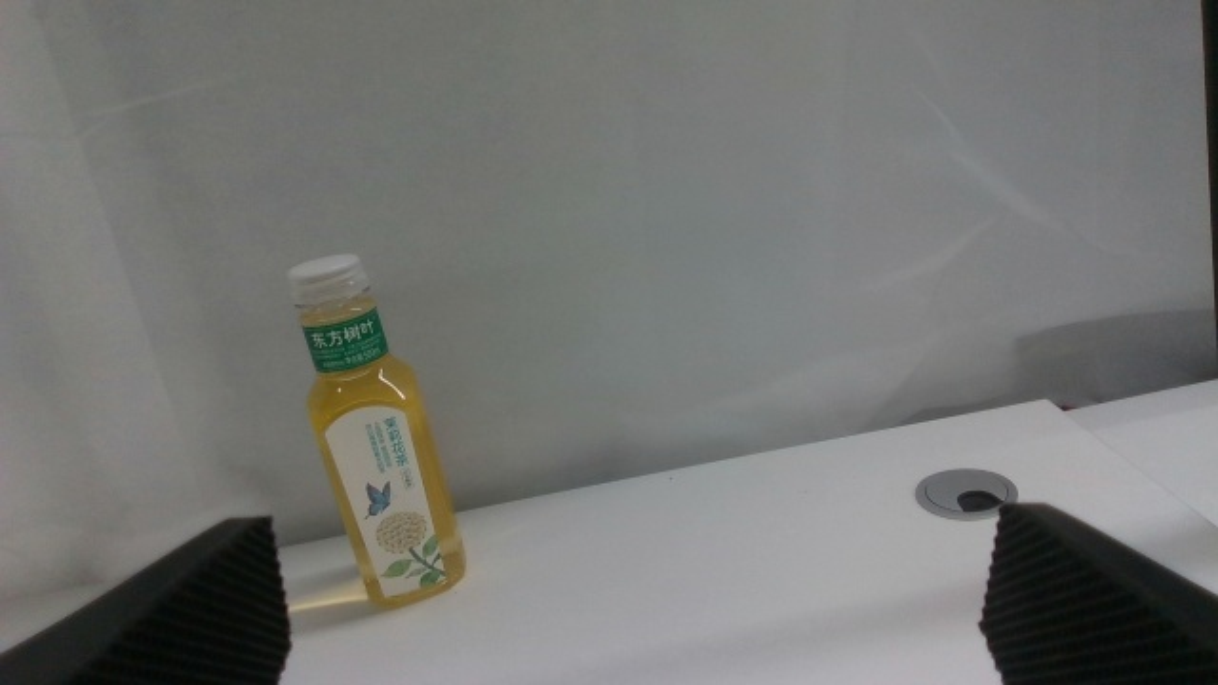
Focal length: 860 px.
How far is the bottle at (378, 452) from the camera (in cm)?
51.7
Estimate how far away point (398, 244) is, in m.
0.577
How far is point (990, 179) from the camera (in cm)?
60.8
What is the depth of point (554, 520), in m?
0.593
